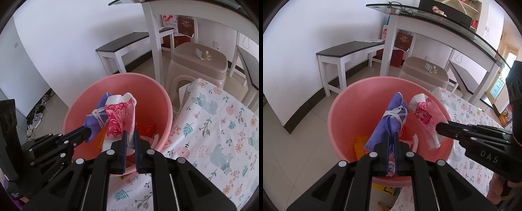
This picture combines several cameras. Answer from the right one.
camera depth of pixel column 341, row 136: 16 cm.
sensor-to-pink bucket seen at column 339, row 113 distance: 16 cm.
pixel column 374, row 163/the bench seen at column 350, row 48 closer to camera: Pixel column 374, row 163.
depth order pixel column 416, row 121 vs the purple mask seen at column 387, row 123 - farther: Pixel column 416, row 121.
